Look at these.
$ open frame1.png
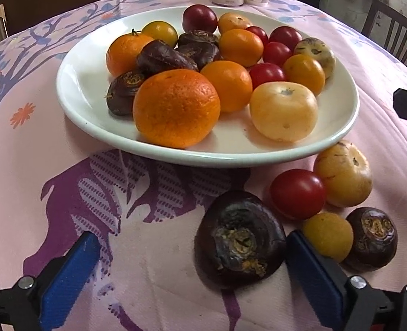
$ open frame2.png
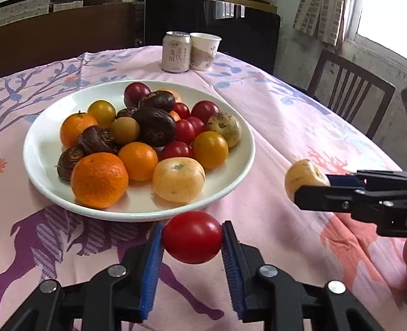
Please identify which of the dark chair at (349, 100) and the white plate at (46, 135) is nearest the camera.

The white plate.

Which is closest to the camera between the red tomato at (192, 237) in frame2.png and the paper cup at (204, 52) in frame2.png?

The red tomato.

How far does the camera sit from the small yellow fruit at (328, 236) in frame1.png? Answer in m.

0.094 m.

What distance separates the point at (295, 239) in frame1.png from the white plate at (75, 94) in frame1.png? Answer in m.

0.165 m.

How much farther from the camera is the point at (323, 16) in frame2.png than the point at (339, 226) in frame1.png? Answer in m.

0.970 m.

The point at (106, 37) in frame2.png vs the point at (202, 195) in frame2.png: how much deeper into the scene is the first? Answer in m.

0.782 m.

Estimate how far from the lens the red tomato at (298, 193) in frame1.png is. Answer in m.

0.106 m.

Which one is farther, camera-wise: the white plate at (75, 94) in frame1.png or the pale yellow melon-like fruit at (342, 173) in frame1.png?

The white plate.

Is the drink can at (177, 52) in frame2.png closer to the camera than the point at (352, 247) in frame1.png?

No.

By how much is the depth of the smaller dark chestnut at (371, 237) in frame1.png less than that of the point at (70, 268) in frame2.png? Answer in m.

0.047 m.

